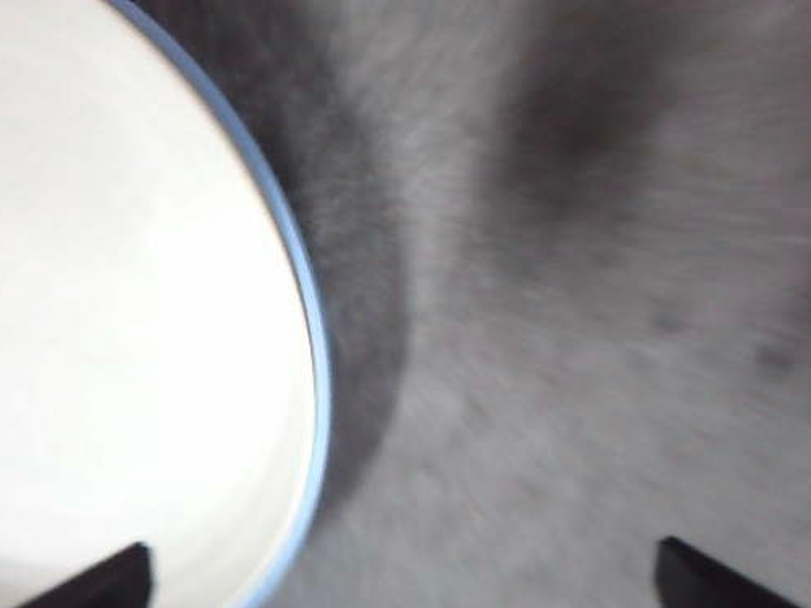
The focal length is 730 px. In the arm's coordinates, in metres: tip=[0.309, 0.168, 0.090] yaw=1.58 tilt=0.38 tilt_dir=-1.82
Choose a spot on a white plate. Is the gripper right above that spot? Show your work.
White plate: at (52, 342)
Going straight down, the gripper lands at: (504, 437)
Error right in the image ~ -0.126 m
Error up in the image ~ 0.017 m
Image right, in the arm's axes = (cos(yaw), sin(yaw)) = (cos(1.58), sin(1.58)) = (-0.009, 1.000)
Image up, in the arm's axes = (-sin(yaw), cos(yaw)) = (-1.000, -0.009)
Move = error right * image right + error up * image up = -0.126 * (-0.009, 1.000) + 0.017 * (-1.000, -0.009) = (-0.016, -0.126) m
Target = tip + move = (0.309, 0.168) + (-0.016, -0.126) = (0.293, 0.042) m
Distance to move = sqrt((-0.016)**2 + (-0.126)**2) = 0.127 m
Lined up (within 0.02 m)? 0.127 >= 0.02, so no
